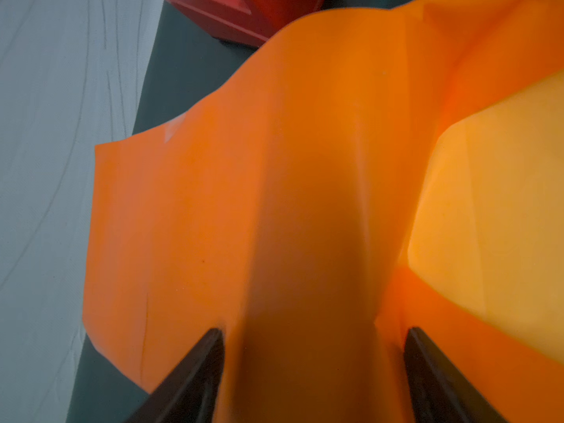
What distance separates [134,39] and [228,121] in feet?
1.338

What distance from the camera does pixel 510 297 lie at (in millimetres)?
100

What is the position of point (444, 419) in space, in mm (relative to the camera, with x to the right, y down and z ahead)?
(43, 52, 68)

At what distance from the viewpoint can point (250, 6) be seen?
0.563ft

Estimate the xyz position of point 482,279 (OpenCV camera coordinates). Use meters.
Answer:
(0.088, 0.028, 0.107)

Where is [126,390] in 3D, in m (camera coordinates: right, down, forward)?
(-0.154, 0.169, 0.300)

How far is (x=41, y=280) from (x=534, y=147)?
0.516m

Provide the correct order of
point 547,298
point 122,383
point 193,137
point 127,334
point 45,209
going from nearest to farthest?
point 547,298 < point 193,137 < point 127,334 < point 122,383 < point 45,209

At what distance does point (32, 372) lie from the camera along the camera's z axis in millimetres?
393

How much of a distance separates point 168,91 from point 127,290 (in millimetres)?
261

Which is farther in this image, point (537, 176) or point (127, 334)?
point (127, 334)

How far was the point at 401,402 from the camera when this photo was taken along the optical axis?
90mm

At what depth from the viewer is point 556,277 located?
0.298 ft

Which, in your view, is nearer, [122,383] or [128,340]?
[128,340]

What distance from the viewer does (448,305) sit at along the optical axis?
11.2cm

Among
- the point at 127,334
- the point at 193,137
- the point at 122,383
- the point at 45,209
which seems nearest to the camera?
the point at 193,137

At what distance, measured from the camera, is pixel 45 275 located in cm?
39.1

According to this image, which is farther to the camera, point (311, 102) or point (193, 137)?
point (193, 137)

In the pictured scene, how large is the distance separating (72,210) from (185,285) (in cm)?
36.5

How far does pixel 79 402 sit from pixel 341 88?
0.483m

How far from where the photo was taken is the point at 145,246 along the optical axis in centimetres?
15.6

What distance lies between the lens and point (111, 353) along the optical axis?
172mm

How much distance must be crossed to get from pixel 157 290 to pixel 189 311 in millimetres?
27
